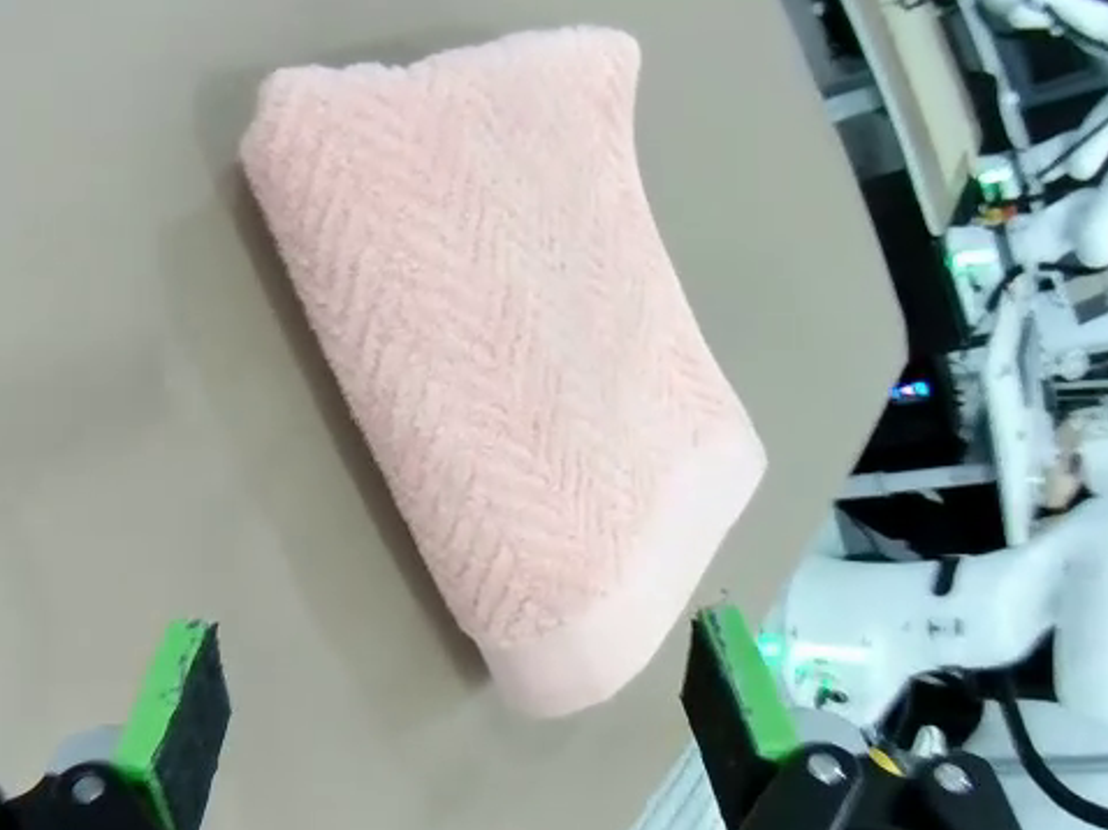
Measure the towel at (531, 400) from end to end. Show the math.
True size ≈ 24.7 cm
Endpoints: (425, 59), (621, 687)
Size in pixels = √((621 − 425)² + (687 − 59)²) = 658 px
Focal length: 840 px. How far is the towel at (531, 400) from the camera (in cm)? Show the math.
Depth = focal length × true size ÷ size in pixels = 840 × 24.7 ÷ 658 = 31.5 cm
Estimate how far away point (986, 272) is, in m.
1.528
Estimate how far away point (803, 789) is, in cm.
9.2
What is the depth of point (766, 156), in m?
0.636
